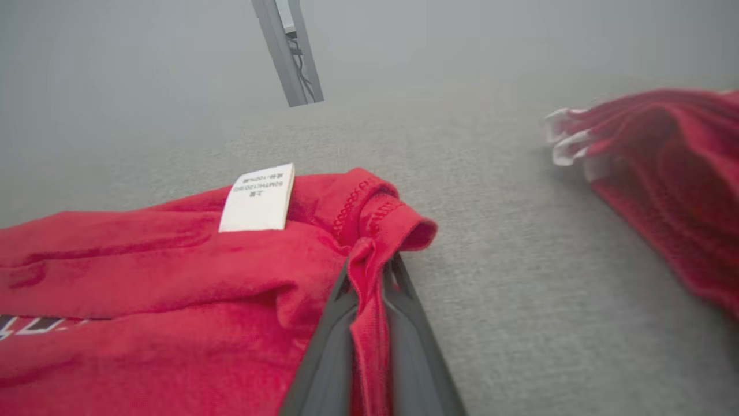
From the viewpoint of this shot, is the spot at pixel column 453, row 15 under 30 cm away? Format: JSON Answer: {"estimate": false}
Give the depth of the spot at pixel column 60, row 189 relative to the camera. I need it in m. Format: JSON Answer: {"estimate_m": 0.231}
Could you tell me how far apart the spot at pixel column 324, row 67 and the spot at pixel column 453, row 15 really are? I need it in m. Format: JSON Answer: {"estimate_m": 0.245}
